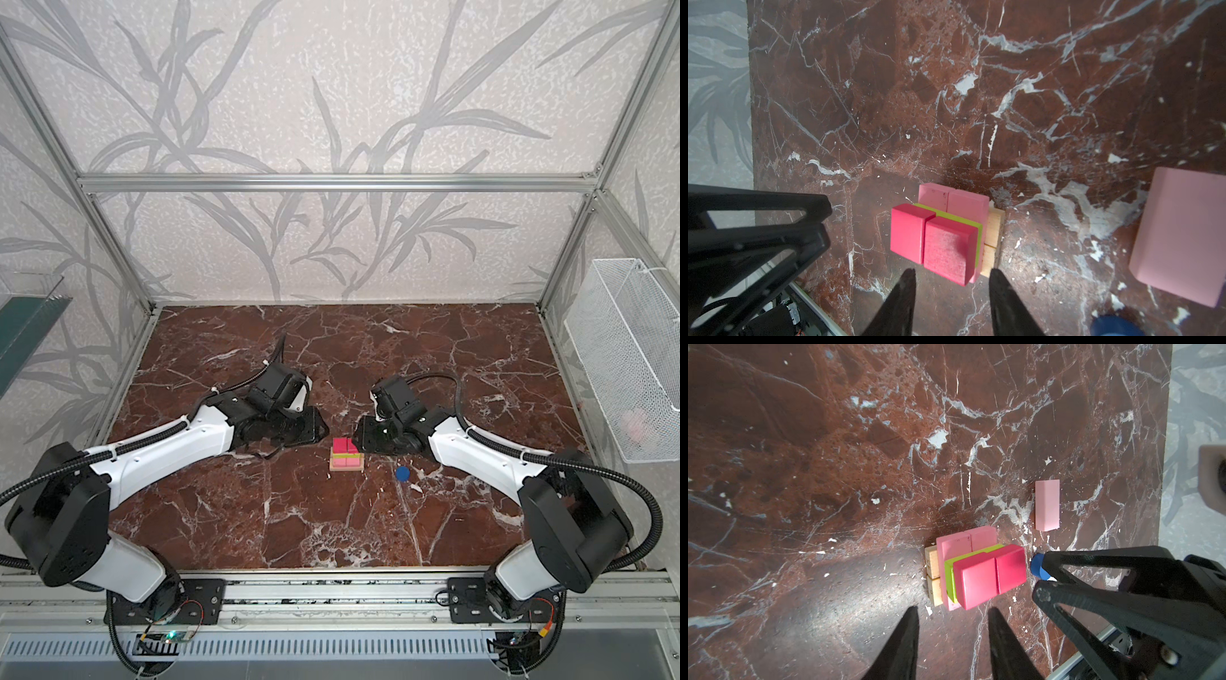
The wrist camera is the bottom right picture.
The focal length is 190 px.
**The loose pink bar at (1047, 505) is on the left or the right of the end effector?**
right

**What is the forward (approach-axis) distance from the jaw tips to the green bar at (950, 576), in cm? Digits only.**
5.1

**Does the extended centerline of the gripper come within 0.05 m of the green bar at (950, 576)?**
Yep.

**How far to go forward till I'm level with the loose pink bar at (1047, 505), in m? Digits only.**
0.152

